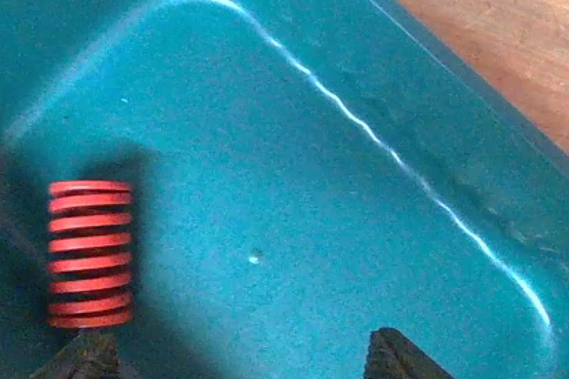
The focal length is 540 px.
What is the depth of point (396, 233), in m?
0.205
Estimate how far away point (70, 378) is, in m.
0.074
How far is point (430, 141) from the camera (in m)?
0.187
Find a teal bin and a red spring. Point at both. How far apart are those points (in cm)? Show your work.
Teal bin: pixel (167, 39), depth ≈ 22.5 cm
Red spring: pixel (91, 221), depth ≈ 19.0 cm
Difference across the image ≈ 7.6 cm
Depth difference = 22.5 − 19.0 = 3.5 cm
Distance = √(difference across the image² + depth difference²) = √(7.6² + 3.5²) = 8.4 cm
